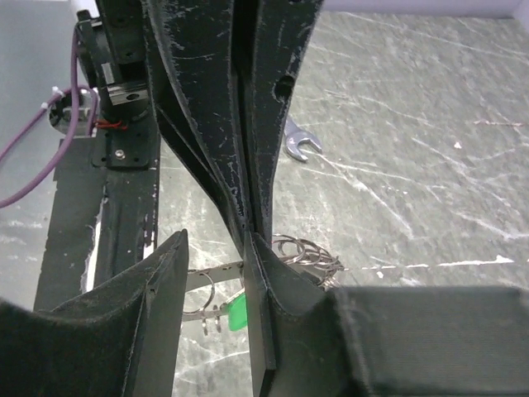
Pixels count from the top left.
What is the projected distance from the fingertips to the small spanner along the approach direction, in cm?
30.6

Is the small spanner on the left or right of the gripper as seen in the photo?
right

